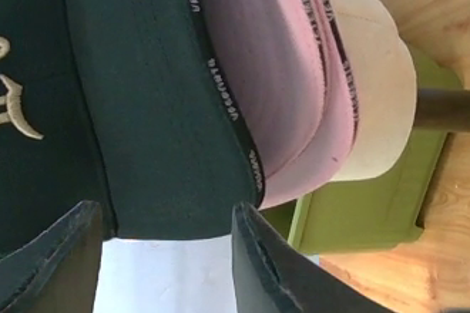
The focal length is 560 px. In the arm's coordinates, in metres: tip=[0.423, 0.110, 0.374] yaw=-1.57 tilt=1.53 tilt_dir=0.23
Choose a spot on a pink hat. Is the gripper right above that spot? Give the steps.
Pink hat: pixel (271, 44)
Where the gripper would land: right of the picture
Gap right in the picture ≈ 0.003 m
Gap up in the picture ≈ 0.059 m
Picture right, in the arm's axes = (cos(yaw), sin(yaw)) = (cos(-1.57), sin(-1.57)) = (0.001, -1.000)
Picture up, in the arm's axes = (-sin(yaw), cos(yaw)) = (1.000, 0.001)
Move = gap right × picture right + gap up × picture up = 0.003 × (0.001, -1.000) + 0.059 × (1.000, 0.001) = (0.059, -0.003) m
Goal = tip + move = (0.423, 0.110) + (0.059, -0.003) = (0.482, 0.107) m
Length of the move = √(0.059² + (-0.003)²) = 0.059 m
Lined up (within 0.02 m)? 0.059 ≥ 0.02, so no
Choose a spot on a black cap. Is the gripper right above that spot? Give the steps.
Black cap: pixel (37, 76)
Where the gripper would land: right of the picture
Gap right in the picture ≈ -0.049 m
Gap up in the picture ≈ 0.072 m
Picture right, in the arm's axes = (cos(yaw), sin(yaw)) = (cos(-1.57), sin(-1.57)) = (0.001, -1.000)
Picture up, in the arm's axes = (-sin(yaw), cos(yaw)) = (1.000, 0.001)
Move = gap right × picture right + gap up × picture up = -0.049 × (0.001, -1.000) + 0.072 × (1.000, 0.001) = (0.072, 0.049) m
Goal = tip + move = (0.423, 0.110) + (0.072, 0.049) = (0.495, 0.159) m
Length of the move = √(0.072² + 0.049²) = 0.087 m
Lined up (within 0.02 m)? 0.087 ≥ 0.02, so no
